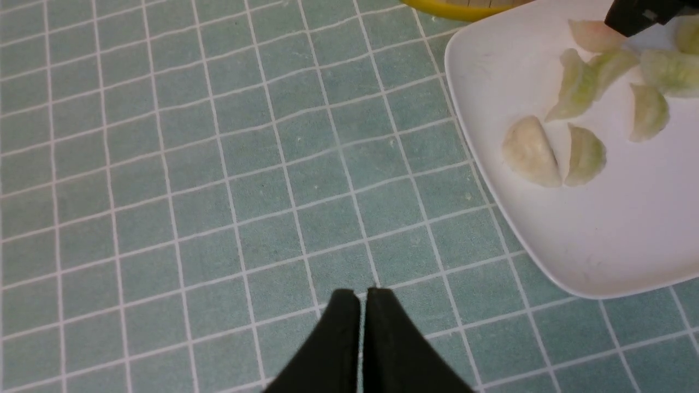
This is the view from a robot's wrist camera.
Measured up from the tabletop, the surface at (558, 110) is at 1.7 cm.
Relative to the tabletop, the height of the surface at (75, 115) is 0.0 cm.
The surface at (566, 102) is 2.2 cm above the tabletop.
